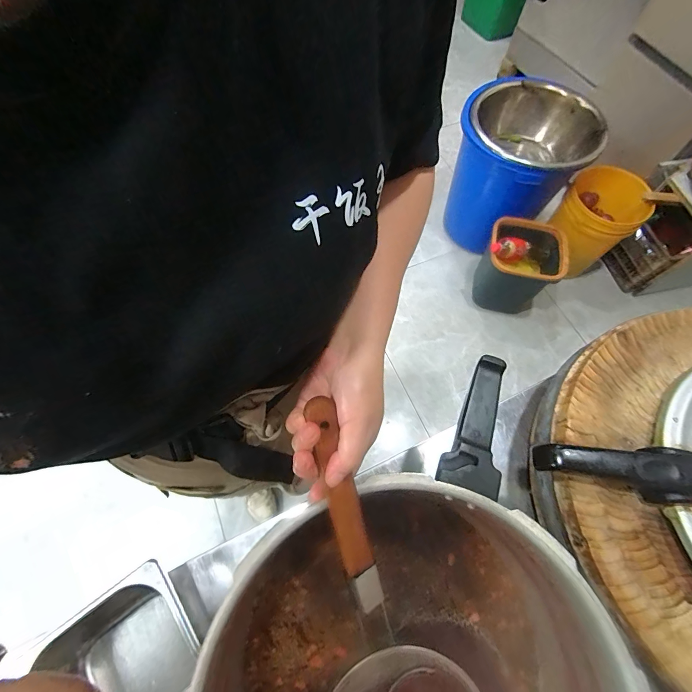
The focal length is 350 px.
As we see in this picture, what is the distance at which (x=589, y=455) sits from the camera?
0.364 meters

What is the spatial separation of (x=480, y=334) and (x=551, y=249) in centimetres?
40.6

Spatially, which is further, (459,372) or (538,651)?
(459,372)

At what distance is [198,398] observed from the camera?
0.206 meters

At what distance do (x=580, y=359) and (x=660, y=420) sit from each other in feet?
0.359

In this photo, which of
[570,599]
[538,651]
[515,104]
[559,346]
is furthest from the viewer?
[559,346]

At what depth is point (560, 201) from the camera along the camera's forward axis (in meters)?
1.369

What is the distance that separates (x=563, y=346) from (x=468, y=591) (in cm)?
125.8

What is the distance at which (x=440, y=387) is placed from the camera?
1327mm

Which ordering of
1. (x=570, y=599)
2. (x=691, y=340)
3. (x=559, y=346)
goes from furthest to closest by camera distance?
1. (x=559, y=346)
2. (x=691, y=340)
3. (x=570, y=599)

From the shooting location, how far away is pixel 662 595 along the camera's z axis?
35.0 cm

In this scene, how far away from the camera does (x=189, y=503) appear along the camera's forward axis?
1.136 m

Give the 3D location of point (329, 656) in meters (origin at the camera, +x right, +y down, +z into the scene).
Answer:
(-0.018, 0.335, 0.374)

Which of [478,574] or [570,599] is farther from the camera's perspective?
[478,574]

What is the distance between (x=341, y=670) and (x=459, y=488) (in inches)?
9.77

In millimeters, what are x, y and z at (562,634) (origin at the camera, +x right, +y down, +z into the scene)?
(204, 272, 326)

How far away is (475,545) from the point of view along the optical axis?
0.421 meters

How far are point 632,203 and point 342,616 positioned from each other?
59.79 inches

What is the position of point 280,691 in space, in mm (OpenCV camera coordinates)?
(-69, 363, 364)

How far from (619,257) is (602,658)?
1.605m

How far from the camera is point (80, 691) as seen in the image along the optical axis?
0.193m

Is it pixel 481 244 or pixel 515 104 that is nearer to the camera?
pixel 515 104

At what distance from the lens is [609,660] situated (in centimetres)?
27.3
